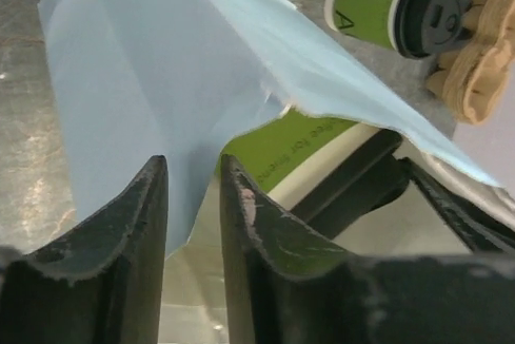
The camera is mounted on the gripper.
If this photo were printed as a transparency, would the lid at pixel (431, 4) appear on the left or right when viewed face-up? Return JSON.
=> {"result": "right"}
If the lid slid a bit rightward in the camera's view, would the room between it and the gripper become larger or smaller? Return JSON.
=> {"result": "larger"}
